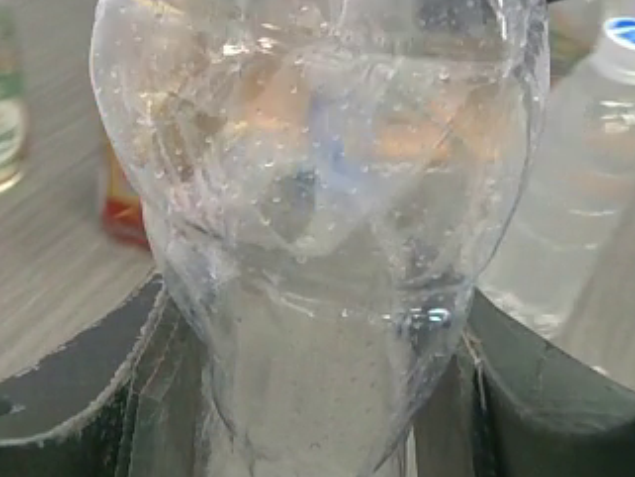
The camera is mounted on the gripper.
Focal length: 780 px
Q1. How much distance separates the camera from the spot at [184, 68]? Answer in m.
A1. About 0.085 m

Q2. How far are the spot at [477, 369] and the spot at [76, 58] from each other? Answer in m.
A2. About 0.616 m

Q3. how far away is the spot at [244, 135] from the camera in this shot
Answer in m.
A3. About 0.083 m

Q4. Tell me the distance between the spot at [244, 135] and the spot at [214, 204]. Answer in m.
A4. About 0.009 m

